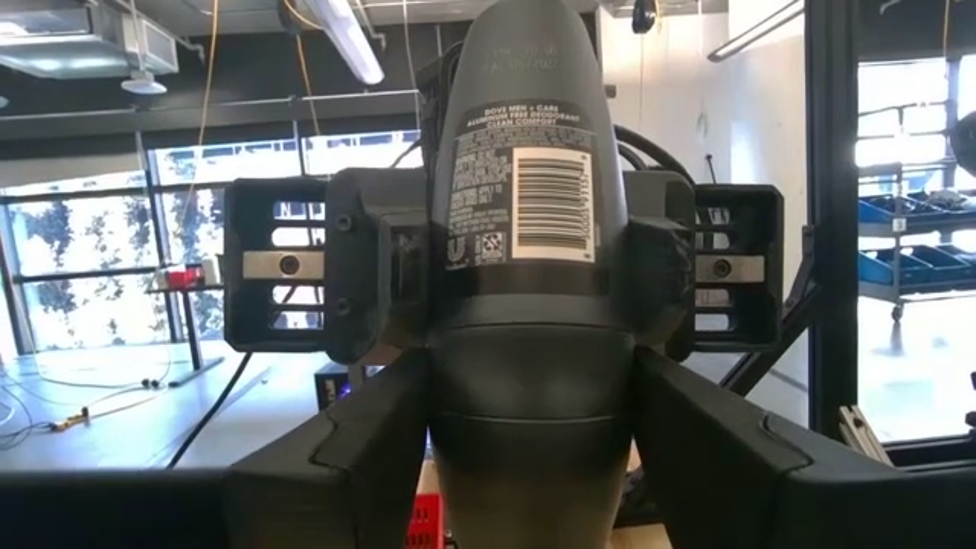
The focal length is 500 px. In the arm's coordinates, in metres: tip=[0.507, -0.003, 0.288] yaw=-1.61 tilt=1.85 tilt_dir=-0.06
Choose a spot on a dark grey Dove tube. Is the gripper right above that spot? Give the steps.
Dark grey Dove tube: pixel (525, 229)
Spot straight below the gripper: (536, 365)
Error right in the picture ≈ -0.001 m
Error up in the picture ≈ -0.012 m (measured parallel to the ground, though from here the point appears above the landing spot)
Picture right, in the arm's axes = (cos(yaw), sin(yaw)) = (cos(-1.61), sin(-1.61)) = (-0.039, -0.999)
Picture up, in the arm's axes = (-sin(yaw), cos(yaw)) = (0.999, -0.039)
Move = error right × picture right + error up × picture up = -0.001 × (-0.039, -0.999) + (-0.012) × (0.999, -0.039) = (-0.012, 0.001) m
Goal = tip + move = (0.507, -0.003) + (-0.012, 0.001) = (0.495, -0.002) m
Length of the move = √((-0.012)² + 0.001²) = 0.012 m
Lined up (within 0.02 m)? 0.012 < 0.02, so yes
